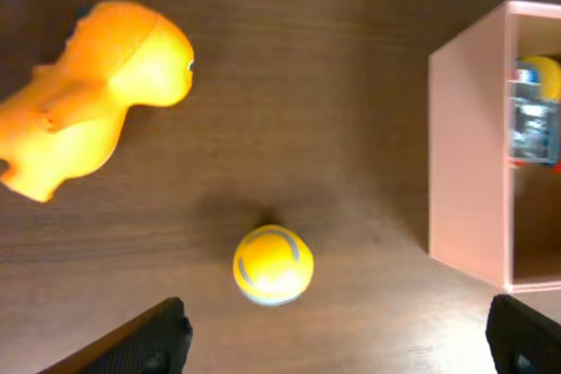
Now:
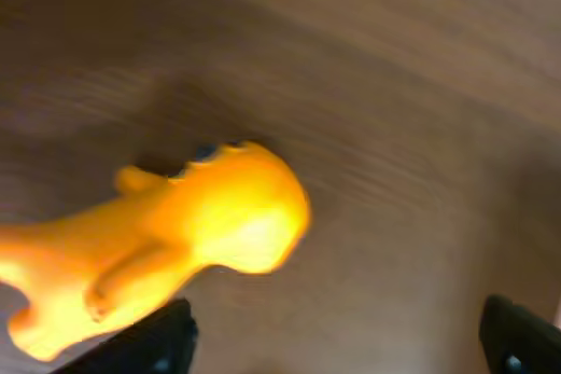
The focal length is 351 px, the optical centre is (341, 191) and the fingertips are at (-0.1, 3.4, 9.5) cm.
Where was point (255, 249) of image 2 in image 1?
[162, 81]
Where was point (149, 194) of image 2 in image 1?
[56, 58]
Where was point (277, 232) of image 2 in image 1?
[168, 60]
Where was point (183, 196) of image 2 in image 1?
[81, 48]
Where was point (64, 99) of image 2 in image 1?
out of view
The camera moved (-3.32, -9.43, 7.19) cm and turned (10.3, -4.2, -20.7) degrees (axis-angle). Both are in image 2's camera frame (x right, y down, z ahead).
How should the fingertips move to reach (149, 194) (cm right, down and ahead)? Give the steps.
In image 1: (56, 58)
Lens distortion: small
With the camera's turn undone = (56, 58) rotated by (-10.3, 4.2, 20.7) degrees = (159, 54)
Disparity in y = 54 − 194 = -140 px
Pixels from centre = 54 − 191 = -137 px
Depth = (focal length × move down − pixels from centre × move ahead) / disparity = (351 × (-9.43) − (-137) × 7.19) / (-140) = (-3309.93 − (-985.03)) / (-140) = -2324.9 / (-140) = 16.6 cm
Right of the camera = (x − centre x) × depth / focal length = (149 − 341) × 16.6 / 351 = -9.1 cm
Down from the camera = (y − centre y) × depth / focal length = (194 − 191) × 16.6 / 351 = 0.1 cm
From the fingertips = (right, down, depth) − fingertips = (-9.1, 0.1, 16.6) − (-0.1, 3.4, 9.5) = (-9.0, -3.3, 7.1) cm
If I closed now, would that point be between the fingertips? no
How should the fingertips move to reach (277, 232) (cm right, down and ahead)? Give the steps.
In image 1: (168, 60)
Lens distortion: small
With the camera's turn undone = (168, 60) rotated by (-10.3, 4.2, 20.7) degrees = (249, 86)
Disparity in y = 86 − 232 = -146 px
Pixels from centre = 86 − 191 = -105 px
Depth = (focal length × move down − pixels from centre × move ahead) / disparity = (351 × (-9.43) − (-105) × 7.19) / (-146) = (-3309.93 − (-754.95)) / (-146) = -2554.98 / (-146) = 17.5 cm
Right of the camera = (x − centre x) × depth / focal length = (277 − 341) × 17.5 / 351 = -3.2 cm
Down from the camera = (y − centre y) × depth / focal length = (232 − 191) × 17.5 / 351 = 2.0 cm
From the fingertips = (right, down, depth) − fingertips = (-3.2, 2.0, 17.5) − (-0.1, 3.4, 9.5) = (-3.1, -1.4, 8.0) cm
If I closed now, would that point be between the fingertips? no
